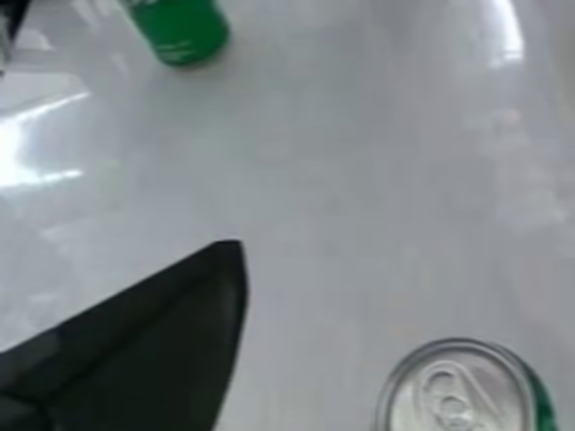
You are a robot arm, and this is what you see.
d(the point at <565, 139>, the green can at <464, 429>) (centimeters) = 25.7
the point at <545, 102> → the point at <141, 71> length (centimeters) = 34.5
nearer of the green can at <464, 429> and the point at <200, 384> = point at <200, 384>
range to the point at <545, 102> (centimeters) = 43.2
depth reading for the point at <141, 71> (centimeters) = 60.0
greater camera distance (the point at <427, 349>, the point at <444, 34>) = point at <444, 34>
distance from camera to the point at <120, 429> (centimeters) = 7.7
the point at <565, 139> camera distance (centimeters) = 40.9
